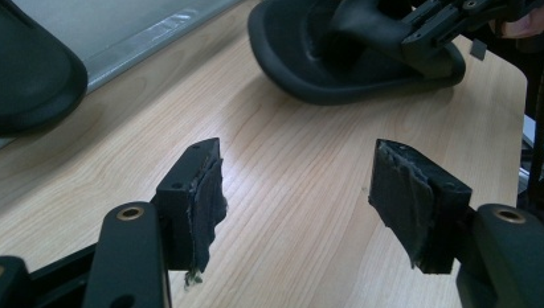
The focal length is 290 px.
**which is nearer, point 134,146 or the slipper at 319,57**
That's point 134,146.

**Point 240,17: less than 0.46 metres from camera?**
yes

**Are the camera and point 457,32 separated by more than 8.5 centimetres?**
yes

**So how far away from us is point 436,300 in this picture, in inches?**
Point 436,300 sits about 8.3 inches away.

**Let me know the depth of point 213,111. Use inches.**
Around 9.8 inches.

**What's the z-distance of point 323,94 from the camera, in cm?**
I'd estimate 24.7 centimetres.

